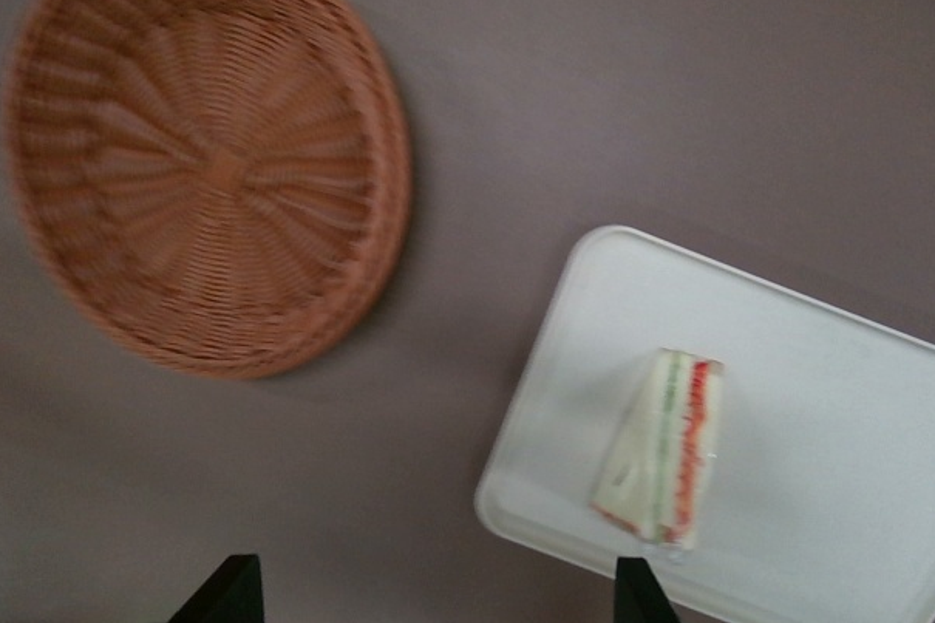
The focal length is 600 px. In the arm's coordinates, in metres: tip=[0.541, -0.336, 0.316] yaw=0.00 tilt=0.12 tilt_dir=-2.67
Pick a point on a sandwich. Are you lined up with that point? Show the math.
Sandwich: pixel (668, 450)
Where the gripper would land: (514, 349)
Offset right in the picture: about 0.114 m
Offset up in the picture: about -0.067 m
Picture right, in the arm's axes = (cos(yaw), sin(yaw)) = (cos(0.00), sin(0.00)) = (1.000, 0.000)
Picture up, in the arm's axes = (-sin(yaw), cos(yaw)) = (0.000, 1.000)
Move = offset right * picture right + offset up * picture up = 0.114 * (1.000, 0.000) + (-0.067) * (0.000, 1.000) = (0.114, -0.067) m
Goal = tip + move = (0.541, -0.336) + (0.114, -0.067) = (0.655, -0.403) m
Distance to move = sqrt(0.114^2 + (-0.067)^2) = 0.132 m
Lined up (within 0.02 m)? 0.132 >= 0.02, so no
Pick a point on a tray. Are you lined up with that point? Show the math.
Tray: pixel (853, 381)
Where the gripper would land: (514, 349)
Offset right in the picture: about 0.252 m
Offset up in the picture: about -0.021 m
Picture right, in the arm's axes = (cos(yaw), sin(yaw)) = (cos(0.00), sin(0.00)) = (1.000, 0.000)
Picture up, in the arm's axes = (-sin(yaw), cos(yaw)) = (0.000, 1.000)
Move = offset right * picture right + offset up * picture up = 0.252 * (1.000, 0.000) + (-0.021) * (0.000, 1.000) = (0.252, -0.021) m
Goal = tip + move = (0.541, -0.336) + (0.252, -0.021) = (0.793, -0.357) m
Distance to move = sqrt(0.252^2 + (-0.021)^2) = 0.253 m
Lined up (within 0.02 m)? 0.253 >= 0.02, so no
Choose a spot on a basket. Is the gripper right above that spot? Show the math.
Basket: pixel (206, 178)
Where the gripper would land: (514, 349)
Offset right in the picture: about -0.230 m
Offset up in the picture: about 0.132 m
Picture right, in the arm's axes = (cos(yaw), sin(yaw)) = (cos(0.00), sin(0.00)) = (1.000, 0.000)
Picture up, in the arm's axes = (-sin(yaw), cos(yaw)) = (0.000, 1.000)
Move = offset right * picture right + offset up * picture up = -0.230 * (1.000, 0.000) + 0.132 * (0.000, 1.000) = (-0.230, 0.132) m
Goal = tip + move = (0.541, -0.336) + (-0.230, 0.132) = (0.311, -0.204) m
Distance to move = sqrt((-0.230)^2 + 0.132^2) = 0.265 m
Lined up (within 0.02 m)? 0.265 >= 0.02, so no
